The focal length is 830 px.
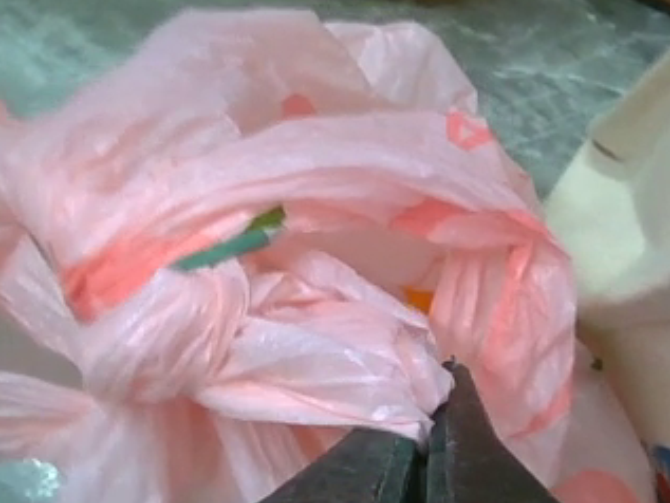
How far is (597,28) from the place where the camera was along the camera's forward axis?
0.408 meters

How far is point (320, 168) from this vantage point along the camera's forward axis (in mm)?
134

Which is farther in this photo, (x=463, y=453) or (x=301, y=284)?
(x=301, y=284)

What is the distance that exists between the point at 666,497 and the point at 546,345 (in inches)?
5.15

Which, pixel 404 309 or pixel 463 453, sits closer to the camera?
pixel 463 453

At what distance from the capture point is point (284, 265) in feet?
0.435

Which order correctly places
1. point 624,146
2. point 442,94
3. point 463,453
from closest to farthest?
1. point 463,453
2. point 442,94
3. point 624,146

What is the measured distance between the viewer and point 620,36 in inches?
16.02

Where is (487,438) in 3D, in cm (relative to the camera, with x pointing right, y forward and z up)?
(1.9, 10.4, -2.4)

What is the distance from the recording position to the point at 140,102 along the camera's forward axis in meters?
0.156

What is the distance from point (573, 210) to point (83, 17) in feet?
0.810

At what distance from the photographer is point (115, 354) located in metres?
0.118

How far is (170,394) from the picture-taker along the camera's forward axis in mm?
121

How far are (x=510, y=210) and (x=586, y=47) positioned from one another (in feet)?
0.989

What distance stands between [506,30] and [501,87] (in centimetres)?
3.1

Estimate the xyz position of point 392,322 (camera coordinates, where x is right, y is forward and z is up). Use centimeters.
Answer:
(0.9, 12.4, -1.1)

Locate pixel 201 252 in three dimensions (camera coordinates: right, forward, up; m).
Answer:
(-0.020, 0.130, 0.000)

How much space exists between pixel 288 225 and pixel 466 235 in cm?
3.0

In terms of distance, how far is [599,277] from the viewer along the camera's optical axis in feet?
1.073

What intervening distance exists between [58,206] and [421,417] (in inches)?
2.88

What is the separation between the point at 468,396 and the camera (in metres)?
0.122

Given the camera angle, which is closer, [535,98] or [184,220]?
[184,220]

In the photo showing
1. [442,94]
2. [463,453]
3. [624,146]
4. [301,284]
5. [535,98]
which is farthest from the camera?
[535,98]
